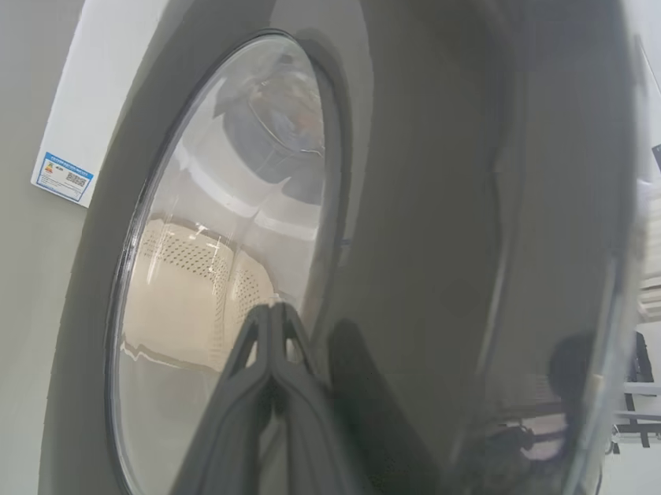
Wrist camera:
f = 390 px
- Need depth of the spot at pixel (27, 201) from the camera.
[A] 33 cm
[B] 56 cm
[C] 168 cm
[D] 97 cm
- B
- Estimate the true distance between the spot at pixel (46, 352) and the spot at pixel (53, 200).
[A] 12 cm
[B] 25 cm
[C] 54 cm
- B
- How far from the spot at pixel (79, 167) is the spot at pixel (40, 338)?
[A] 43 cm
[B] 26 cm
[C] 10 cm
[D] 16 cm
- B
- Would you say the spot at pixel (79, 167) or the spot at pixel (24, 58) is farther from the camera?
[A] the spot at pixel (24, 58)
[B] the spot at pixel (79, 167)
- A
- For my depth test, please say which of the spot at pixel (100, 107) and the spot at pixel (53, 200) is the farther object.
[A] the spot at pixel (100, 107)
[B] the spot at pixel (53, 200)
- B
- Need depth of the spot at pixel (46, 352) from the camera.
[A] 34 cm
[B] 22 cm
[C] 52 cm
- C
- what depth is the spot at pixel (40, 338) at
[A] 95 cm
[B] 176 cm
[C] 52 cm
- C
